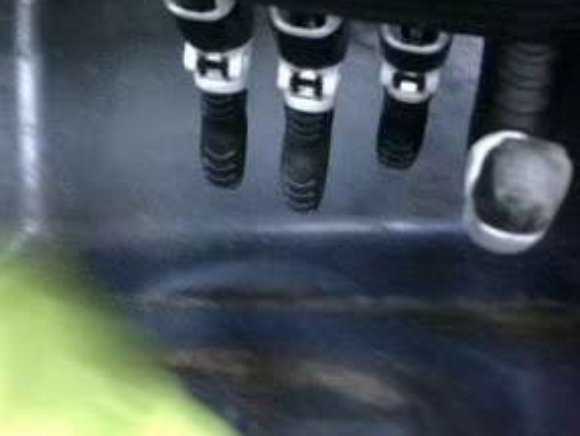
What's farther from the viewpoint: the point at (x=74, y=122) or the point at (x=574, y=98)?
the point at (x=74, y=122)

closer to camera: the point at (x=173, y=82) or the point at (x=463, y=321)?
the point at (x=463, y=321)

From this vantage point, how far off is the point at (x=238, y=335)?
approximately 0.274 meters

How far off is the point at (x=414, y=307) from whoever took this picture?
approximately 0.285 meters

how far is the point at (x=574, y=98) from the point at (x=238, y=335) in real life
approximately 0.156 meters

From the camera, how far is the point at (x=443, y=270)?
approximately 0.295 meters

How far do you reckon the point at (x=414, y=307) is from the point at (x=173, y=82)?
approximately 0.152 meters

